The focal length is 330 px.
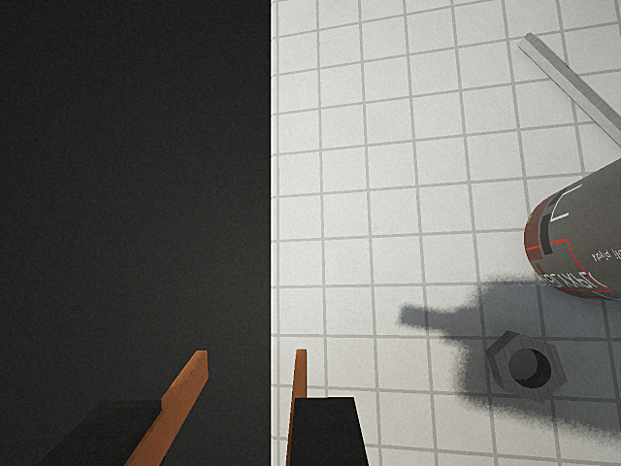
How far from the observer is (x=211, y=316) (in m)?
1.19

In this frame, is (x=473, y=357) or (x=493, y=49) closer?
(x=473, y=357)

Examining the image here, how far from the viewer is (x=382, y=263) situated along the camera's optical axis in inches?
7.13

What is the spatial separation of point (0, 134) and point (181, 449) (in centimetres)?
159.8

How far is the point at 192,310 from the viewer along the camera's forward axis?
121.0cm

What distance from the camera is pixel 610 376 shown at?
152 mm

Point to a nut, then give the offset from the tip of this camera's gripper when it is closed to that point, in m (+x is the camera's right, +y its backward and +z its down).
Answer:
(543, 373), offset (0.124, -0.044, 0.022)

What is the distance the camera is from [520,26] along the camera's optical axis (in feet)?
0.61

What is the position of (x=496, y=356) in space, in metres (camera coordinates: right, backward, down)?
(0.084, -0.151, 0.056)

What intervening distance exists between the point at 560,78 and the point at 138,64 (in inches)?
65.32

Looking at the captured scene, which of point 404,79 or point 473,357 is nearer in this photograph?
point 473,357

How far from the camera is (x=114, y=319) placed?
50.04 inches

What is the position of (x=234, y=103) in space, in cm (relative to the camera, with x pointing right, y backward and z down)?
(-29.7, -130.3, -50.4)

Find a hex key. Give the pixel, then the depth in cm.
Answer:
[572,86], 16.8 cm

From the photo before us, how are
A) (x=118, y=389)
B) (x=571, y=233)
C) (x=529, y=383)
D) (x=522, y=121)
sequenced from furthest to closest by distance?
(x=118, y=389), (x=522, y=121), (x=529, y=383), (x=571, y=233)

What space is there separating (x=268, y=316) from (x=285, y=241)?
3.288 ft

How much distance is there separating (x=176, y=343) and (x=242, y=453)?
43.1cm

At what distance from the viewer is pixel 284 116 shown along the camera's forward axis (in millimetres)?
207

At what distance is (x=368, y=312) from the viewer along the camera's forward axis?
0.587 ft
